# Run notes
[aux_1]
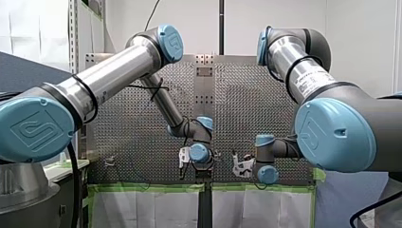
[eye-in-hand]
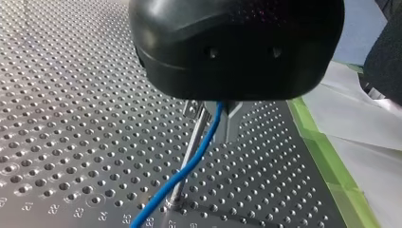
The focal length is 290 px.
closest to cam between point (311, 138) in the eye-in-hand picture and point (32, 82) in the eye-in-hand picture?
point (32, 82) in the eye-in-hand picture

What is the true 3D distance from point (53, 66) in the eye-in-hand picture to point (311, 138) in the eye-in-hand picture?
about 39.7 cm

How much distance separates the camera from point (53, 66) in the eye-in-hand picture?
about 41.0 cm

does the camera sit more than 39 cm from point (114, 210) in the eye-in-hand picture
no

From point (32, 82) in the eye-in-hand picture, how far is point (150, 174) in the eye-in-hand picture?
about 20.6 cm

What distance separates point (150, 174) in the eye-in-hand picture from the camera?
about 29.9 cm

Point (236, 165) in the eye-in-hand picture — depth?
about 34.8 cm

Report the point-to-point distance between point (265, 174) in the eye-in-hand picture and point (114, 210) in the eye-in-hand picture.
about 18.2 cm

